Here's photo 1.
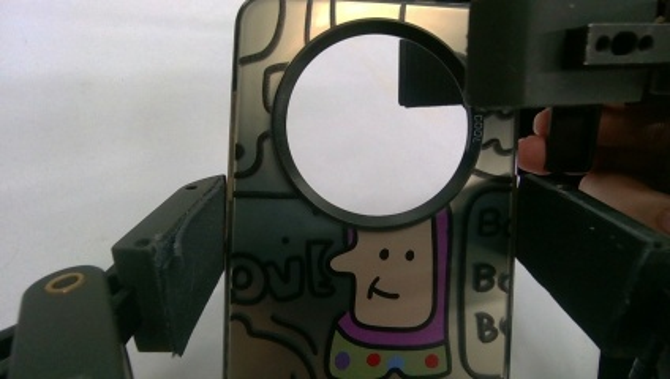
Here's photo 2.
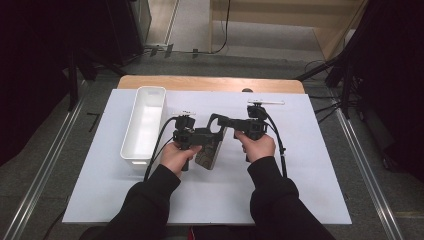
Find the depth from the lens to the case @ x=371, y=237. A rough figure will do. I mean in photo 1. around 85 mm
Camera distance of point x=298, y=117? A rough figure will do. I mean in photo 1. around 253 mm
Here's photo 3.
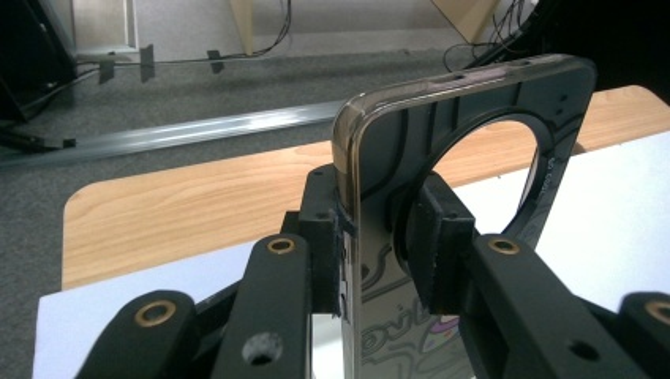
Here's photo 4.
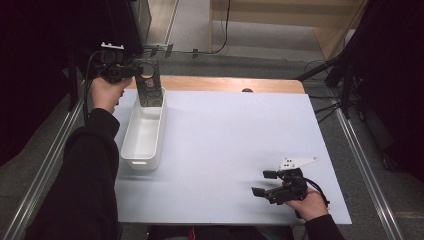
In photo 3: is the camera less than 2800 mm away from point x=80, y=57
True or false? true
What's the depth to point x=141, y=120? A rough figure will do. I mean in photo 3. around 1190 mm
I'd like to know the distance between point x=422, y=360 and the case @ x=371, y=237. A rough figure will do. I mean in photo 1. around 33 mm
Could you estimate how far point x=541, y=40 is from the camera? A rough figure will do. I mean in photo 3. around 1333 mm
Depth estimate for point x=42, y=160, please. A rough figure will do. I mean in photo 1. around 145 mm
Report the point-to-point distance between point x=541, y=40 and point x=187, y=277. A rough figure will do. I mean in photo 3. around 1563 mm
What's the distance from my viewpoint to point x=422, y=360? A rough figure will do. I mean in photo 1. around 85 mm
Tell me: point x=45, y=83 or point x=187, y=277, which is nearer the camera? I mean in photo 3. point x=187, y=277
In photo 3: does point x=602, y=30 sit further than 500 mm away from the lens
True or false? true
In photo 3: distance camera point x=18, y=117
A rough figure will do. around 1085 mm
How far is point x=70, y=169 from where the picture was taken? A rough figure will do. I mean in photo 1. around 149 mm
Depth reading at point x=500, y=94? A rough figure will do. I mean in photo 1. around 70 mm
